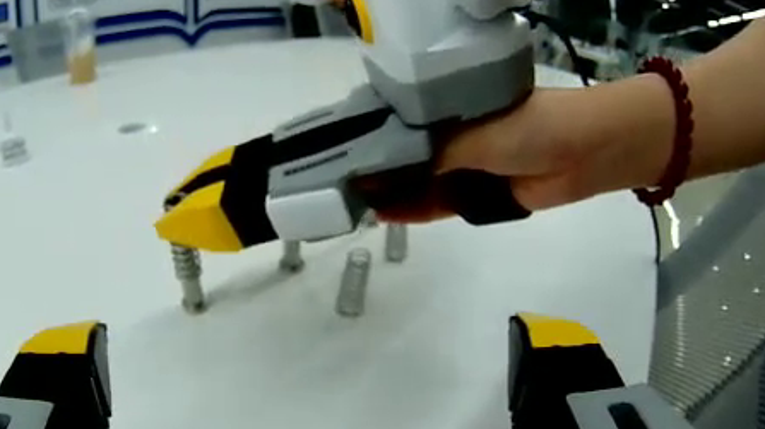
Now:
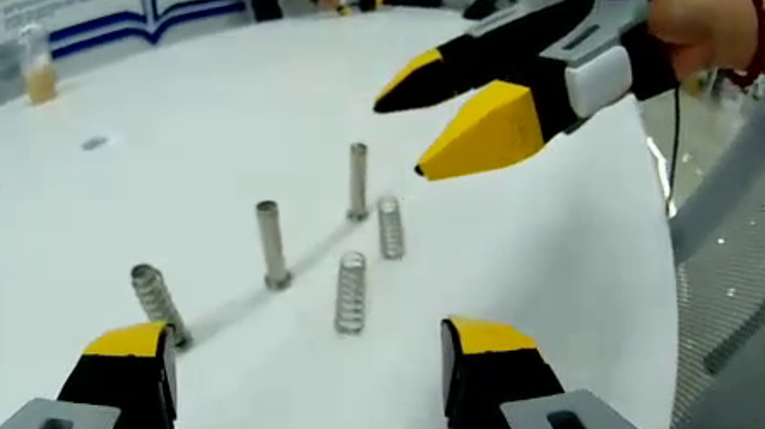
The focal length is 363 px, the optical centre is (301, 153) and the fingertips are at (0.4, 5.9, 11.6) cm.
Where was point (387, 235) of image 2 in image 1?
[393, 240]
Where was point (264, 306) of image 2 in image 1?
[276, 284]
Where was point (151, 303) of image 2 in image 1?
[182, 263]
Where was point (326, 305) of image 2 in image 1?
[331, 290]
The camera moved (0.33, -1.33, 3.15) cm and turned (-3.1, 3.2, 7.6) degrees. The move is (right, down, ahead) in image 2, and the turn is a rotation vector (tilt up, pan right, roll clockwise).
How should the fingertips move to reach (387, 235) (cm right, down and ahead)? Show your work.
Same point in image 1: (393, 240)
Lens distortion: small
Corrected for the turn = (393, 240) rotated by (3.1, -3.2, -7.6) degrees = (380, 207)
Parallax in y = 207 - 235 = -28 px
Pixels from centre = 207 - 153 = 54 px
Depth = (focal length * move down - pixels from centre * move ahead) / parallax = (363 * (-1.33) - 54 * 3.15) / (-28) = (-482.79 - 170.1) / (-28) = -652.89 / (-28) = 23.3 cm
Right of the camera ≈ 5.7 cm
Down from the camera ≈ 5.4 cm
Offset = (right, down, depth) - fingertips = (5.7, 5.4, 23.3) - (0.4, 5.9, 11.6) = (5.3, -0.5, 11.7) cm
Would closing now pinch that exact spot? no
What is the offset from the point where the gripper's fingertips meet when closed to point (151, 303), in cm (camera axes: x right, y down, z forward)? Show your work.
Same point in image 1: (182, 263)
Lens distortion: too large to triangulate
Depth ≈ 14.9 cm
Right of the camera ≈ -7.0 cm
Down from the camera ≈ 7.0 cm
Offset = (right, down, depth) - fingertips = (-7.0, 7.0, 14.9) - (0.4, 5.9, 11.6) = (-7.4, 1.1, 3.3) cm
Would closing now pinch that exact spot? no
